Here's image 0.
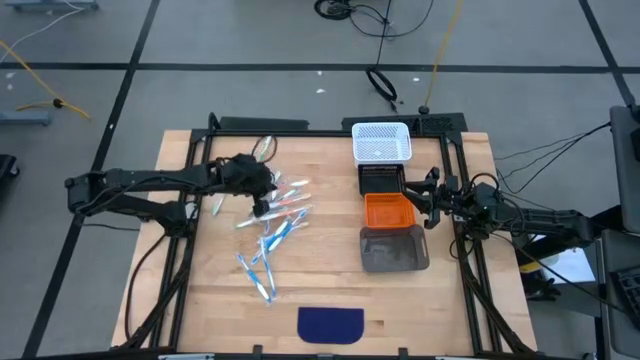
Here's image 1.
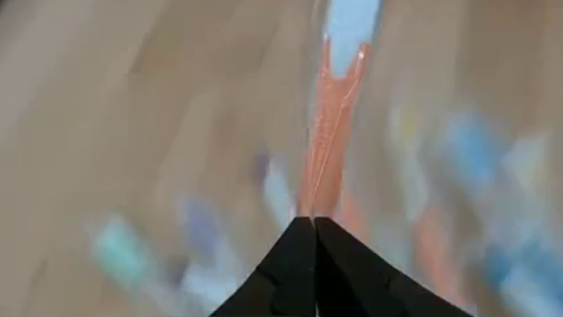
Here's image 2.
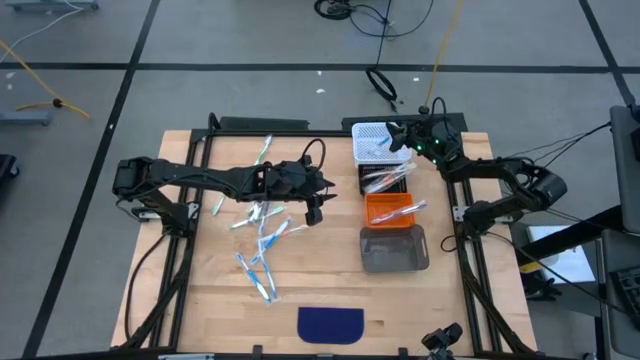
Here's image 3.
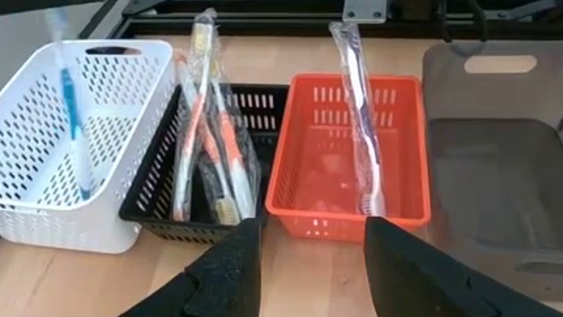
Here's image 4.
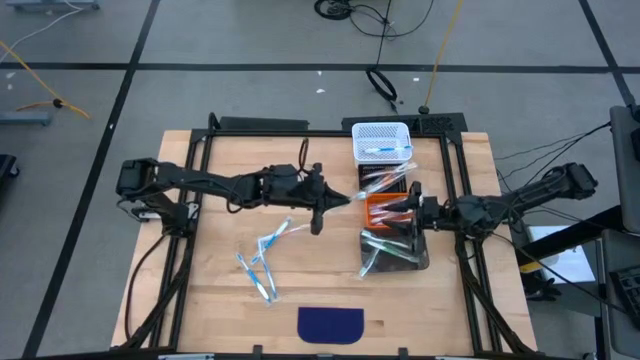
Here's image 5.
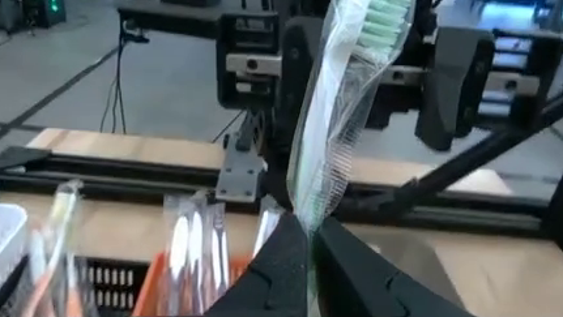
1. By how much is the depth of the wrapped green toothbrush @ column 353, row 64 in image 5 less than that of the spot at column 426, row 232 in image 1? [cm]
10cm
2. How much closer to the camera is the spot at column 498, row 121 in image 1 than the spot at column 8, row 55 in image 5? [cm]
313cm
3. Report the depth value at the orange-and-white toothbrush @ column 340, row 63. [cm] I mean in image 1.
approximately 25cm
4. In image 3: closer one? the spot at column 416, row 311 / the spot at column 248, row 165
the spot at column 416, row 311
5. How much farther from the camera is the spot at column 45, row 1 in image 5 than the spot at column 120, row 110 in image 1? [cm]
359cm
